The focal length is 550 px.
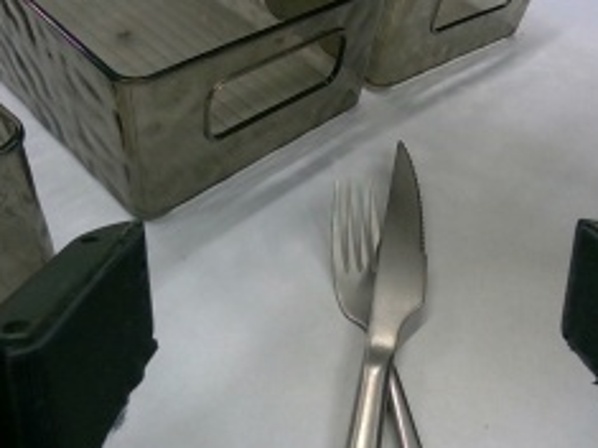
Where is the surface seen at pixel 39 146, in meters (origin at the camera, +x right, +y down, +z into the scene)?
(-0.124, -0.037, 0.267)

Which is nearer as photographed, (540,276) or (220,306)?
(220,306)

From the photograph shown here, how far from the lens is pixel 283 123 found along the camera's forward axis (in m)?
0.272

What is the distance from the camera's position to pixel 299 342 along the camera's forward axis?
8.56 inches

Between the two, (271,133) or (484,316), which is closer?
(484,316)

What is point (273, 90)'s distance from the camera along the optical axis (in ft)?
1.012

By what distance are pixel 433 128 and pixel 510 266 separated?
98 millimetres

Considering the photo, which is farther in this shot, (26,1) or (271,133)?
(271,133)

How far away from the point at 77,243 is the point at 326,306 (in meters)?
0.152

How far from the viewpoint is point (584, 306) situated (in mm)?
90

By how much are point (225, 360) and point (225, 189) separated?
0.088 m

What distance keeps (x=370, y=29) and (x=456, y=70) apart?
4.30 inches

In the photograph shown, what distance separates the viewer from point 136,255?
3.61 inches

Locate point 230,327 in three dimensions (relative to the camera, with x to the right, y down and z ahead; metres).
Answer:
(-0.027, 0.040, 0.218)

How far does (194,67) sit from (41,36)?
6.9 cm

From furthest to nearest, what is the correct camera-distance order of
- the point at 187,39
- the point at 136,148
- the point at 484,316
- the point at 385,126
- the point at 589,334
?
the point at 187,39 → the point at 385,126 → the point at 484,316 → the point at 136,148 → the point at 589,334

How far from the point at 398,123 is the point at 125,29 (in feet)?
0.574

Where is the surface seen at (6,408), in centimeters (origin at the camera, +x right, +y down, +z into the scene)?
(-3.4, 2.2, 6.6)

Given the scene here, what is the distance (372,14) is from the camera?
265mm

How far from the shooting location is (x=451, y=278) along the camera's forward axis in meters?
0.246

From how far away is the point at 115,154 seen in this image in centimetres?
22.4

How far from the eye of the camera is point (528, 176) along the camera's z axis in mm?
298

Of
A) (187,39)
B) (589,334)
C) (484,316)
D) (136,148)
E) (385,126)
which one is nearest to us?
(589,334)
